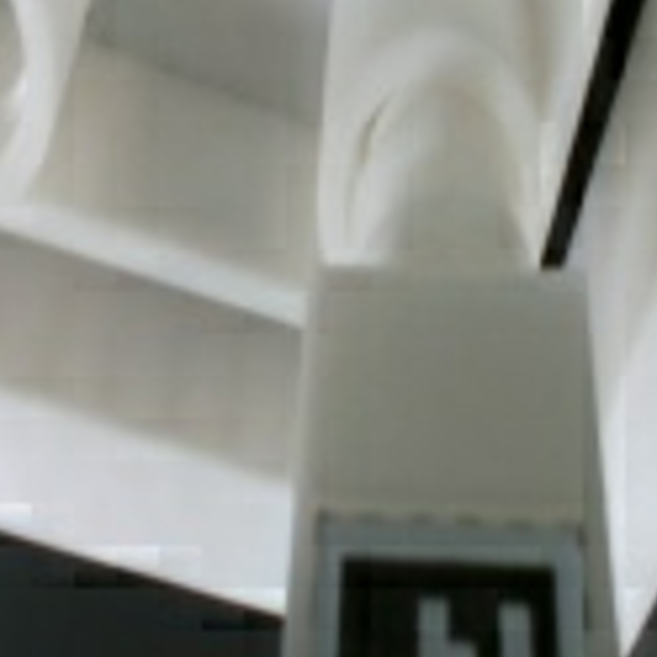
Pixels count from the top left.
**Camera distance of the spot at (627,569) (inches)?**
It's roughly 6 inches from the lens.

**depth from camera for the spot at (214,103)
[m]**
It's 0.14 meters away.

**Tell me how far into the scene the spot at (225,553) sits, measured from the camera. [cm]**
15 centimeters from the camera.

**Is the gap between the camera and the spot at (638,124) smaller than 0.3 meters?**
yes

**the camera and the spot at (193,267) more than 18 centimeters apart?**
no

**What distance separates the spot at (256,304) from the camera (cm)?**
Somewhere near 13 centimeters.

